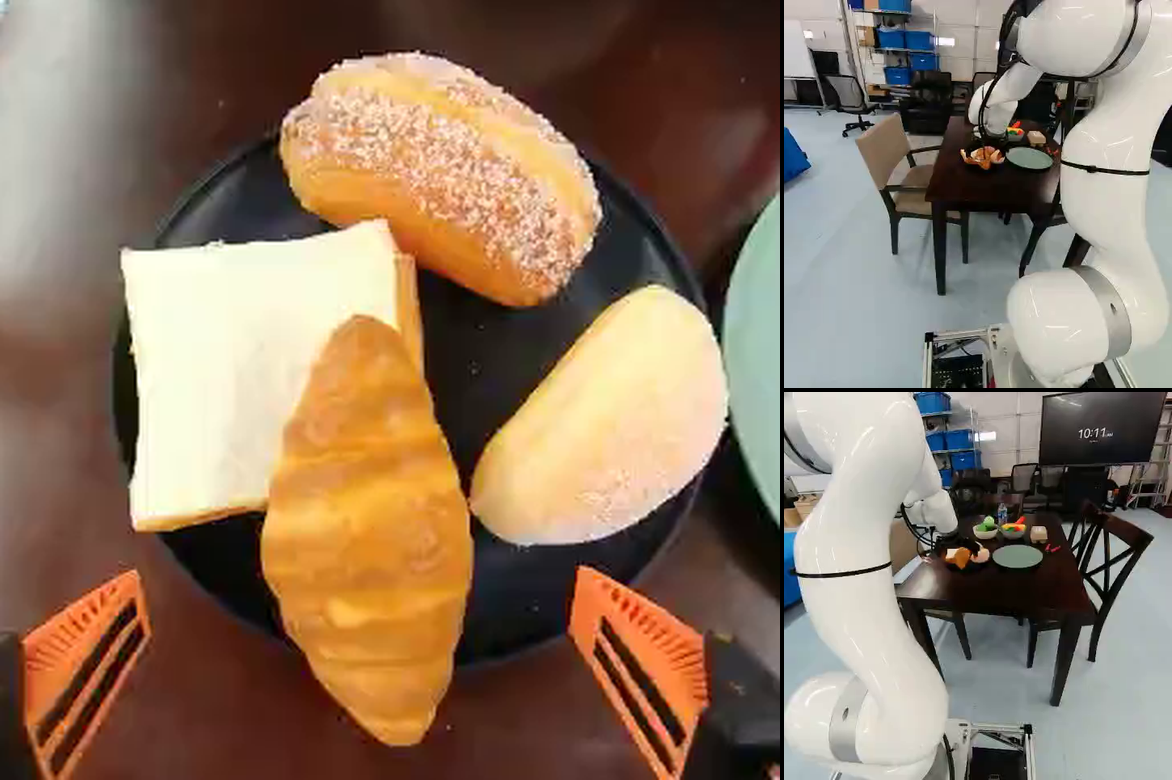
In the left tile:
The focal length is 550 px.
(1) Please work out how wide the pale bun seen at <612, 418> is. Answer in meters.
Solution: 0.06 meters
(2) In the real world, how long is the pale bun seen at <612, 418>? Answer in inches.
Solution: 4 inches
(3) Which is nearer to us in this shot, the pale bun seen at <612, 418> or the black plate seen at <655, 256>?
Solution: the pale bun
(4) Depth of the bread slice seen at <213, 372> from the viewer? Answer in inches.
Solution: 8 inches
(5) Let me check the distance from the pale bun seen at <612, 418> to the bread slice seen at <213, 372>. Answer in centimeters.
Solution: 15 centimeters
